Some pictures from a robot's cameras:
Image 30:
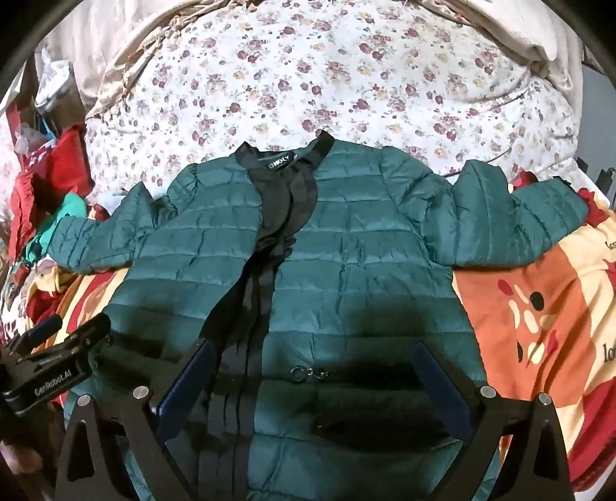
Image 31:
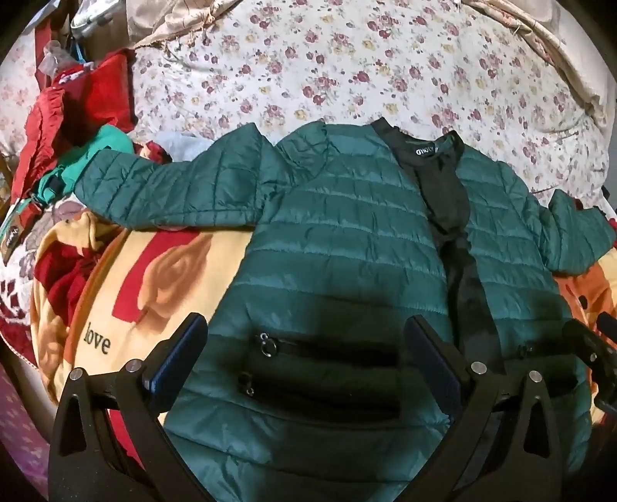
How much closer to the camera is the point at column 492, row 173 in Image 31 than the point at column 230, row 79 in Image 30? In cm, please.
5.0cm.

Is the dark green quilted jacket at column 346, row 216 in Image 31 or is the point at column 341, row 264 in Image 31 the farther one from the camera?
The dark green quilted jacket at column 346, row 216 in Image 31.

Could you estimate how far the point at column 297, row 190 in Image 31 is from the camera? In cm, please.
29.1cm.

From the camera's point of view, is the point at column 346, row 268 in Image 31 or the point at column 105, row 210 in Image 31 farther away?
The point at column 105, row 210 in Image 31.

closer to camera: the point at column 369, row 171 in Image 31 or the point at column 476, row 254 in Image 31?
The point at column 476, row 254 in Image 31.

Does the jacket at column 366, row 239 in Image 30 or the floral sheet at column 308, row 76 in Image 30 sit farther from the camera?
The floral sheet.

